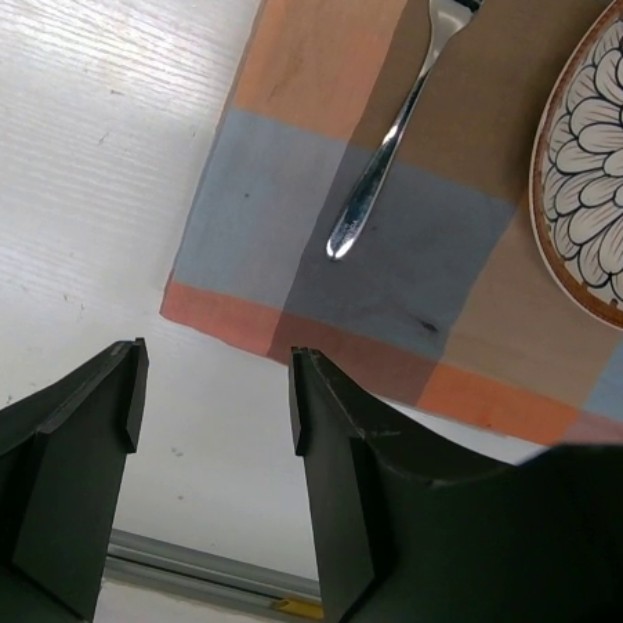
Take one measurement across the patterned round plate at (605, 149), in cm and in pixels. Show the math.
Physical size: about 15.5 cm
Opposite edges: (604, 13), (604, 319)
Size in pixels = 319 - 13 = 306 px
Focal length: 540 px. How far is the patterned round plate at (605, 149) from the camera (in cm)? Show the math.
Depth = focal length * physical size / size in pixels = 540 * 15.5 / 306 = 27.4 cm
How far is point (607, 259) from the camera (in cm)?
30.7
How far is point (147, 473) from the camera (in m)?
0.383
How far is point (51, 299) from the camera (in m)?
0.332
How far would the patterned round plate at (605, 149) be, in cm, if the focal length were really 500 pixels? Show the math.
Depth = focal length * physical size / size in pixels = 500 * 15.5 / 306 = 25.3 cm
